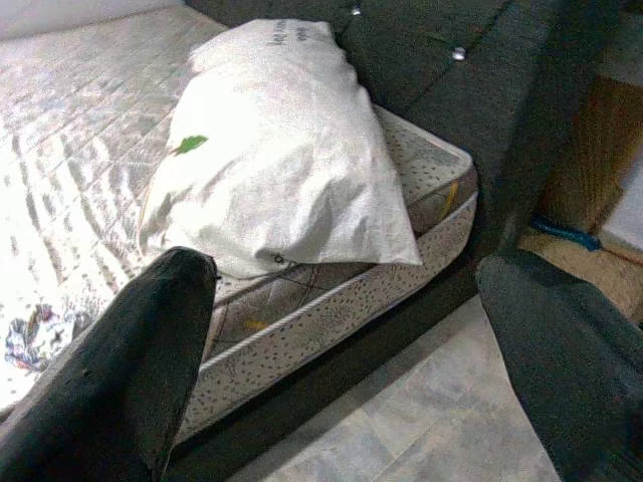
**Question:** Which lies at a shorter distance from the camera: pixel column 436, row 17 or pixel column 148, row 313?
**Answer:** pixel column 148, row 313

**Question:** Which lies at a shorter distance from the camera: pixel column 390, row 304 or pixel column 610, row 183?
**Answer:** pixel column 390, row 304

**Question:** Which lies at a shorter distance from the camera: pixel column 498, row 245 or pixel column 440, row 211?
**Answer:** pixel column 440, row 211

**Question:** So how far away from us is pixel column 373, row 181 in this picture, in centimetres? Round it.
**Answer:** 50 centimeters

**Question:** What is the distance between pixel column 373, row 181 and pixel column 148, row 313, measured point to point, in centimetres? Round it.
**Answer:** 45 centimeters

